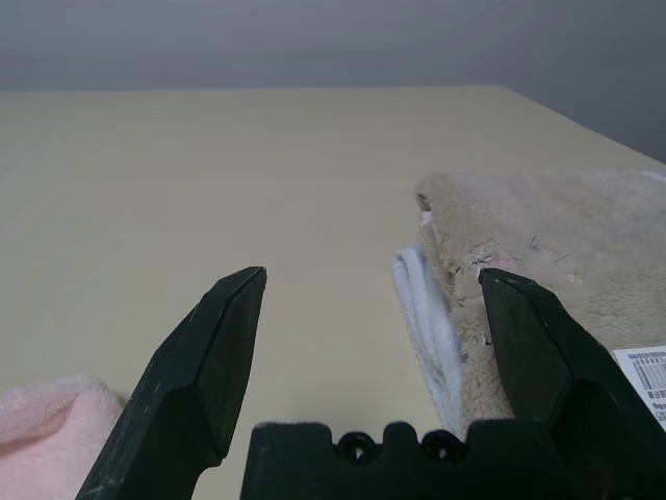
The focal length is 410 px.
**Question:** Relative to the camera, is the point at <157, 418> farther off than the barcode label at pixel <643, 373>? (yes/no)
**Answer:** No.

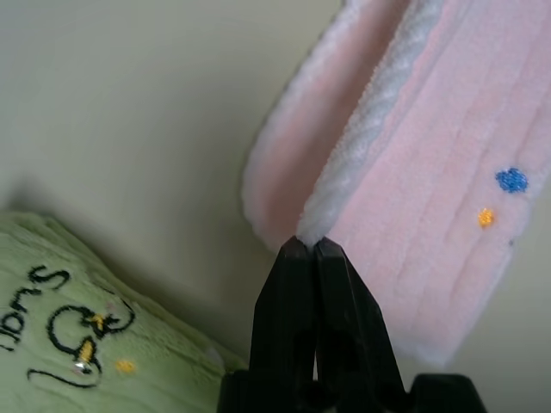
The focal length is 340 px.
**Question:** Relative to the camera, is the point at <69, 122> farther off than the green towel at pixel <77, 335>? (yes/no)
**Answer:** Yes.

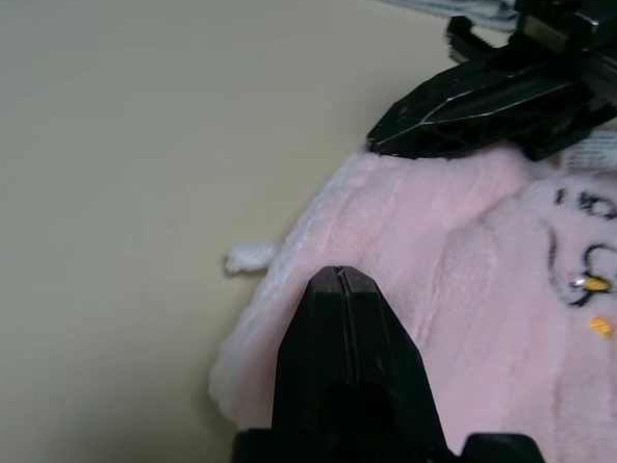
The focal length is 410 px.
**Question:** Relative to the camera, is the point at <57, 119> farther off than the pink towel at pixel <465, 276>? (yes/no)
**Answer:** Yes.

